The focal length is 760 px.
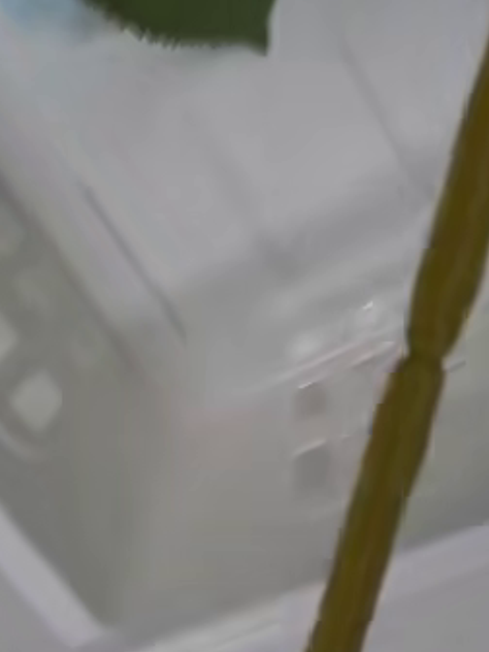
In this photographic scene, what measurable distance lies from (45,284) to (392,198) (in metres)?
0.133

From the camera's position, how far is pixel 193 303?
30.0cm

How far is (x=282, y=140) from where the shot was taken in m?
0.271

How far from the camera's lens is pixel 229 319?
301 mm

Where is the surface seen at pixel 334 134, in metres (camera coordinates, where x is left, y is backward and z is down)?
(-0.032, -0.268, -0.068)

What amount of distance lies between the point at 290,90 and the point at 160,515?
6.31 inches

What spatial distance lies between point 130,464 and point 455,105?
17.5cm

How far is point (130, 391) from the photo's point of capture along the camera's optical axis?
30.5 centimetres

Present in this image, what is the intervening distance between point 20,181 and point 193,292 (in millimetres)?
77

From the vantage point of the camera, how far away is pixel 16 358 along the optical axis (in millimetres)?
263

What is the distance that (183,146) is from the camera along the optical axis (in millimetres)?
276

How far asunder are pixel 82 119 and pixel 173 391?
4.48 inches

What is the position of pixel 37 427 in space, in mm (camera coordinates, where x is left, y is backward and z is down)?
(70, -258, 34)

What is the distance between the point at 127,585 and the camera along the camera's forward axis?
26.1 cm

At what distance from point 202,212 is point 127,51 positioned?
0.063 meters

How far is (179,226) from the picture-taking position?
28.8 centimetres

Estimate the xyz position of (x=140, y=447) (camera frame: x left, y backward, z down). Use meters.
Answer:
(0.040, -0.297, 0.047)

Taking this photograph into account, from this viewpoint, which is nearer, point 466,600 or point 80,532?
point 80,532

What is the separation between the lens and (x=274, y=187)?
0.278 meters
